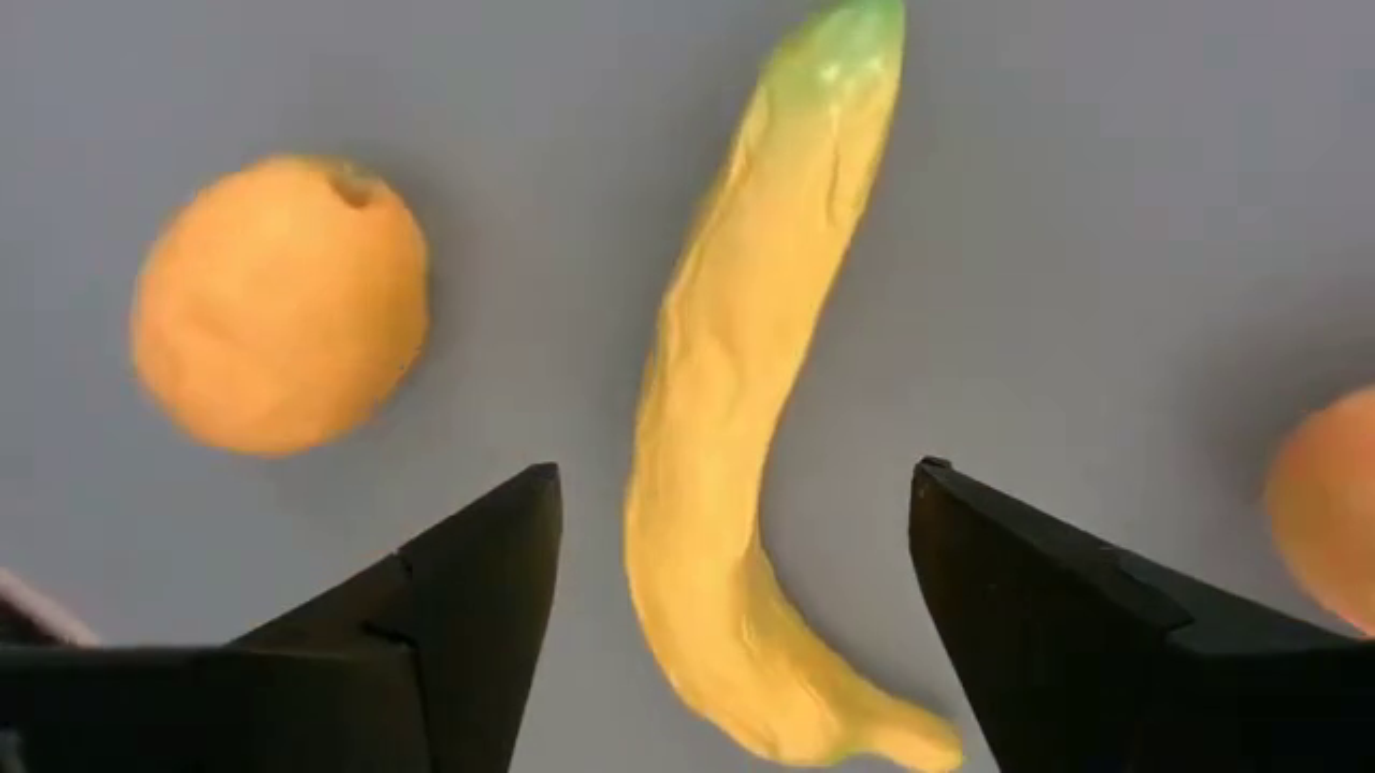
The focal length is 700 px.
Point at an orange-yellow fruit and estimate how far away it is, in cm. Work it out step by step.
Pixel: (280, 321)
Edge pixels: (279, 157), (279, 454)
Apparent span = 454 - 157 = 297 px
True span ≈ 6.6 cm
Depth = focal length × true span / apparent span = 700 × 6.6 / 297 = 15.6 cm
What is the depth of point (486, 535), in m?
0.080
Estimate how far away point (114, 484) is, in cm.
24.1
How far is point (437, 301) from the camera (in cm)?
18.4
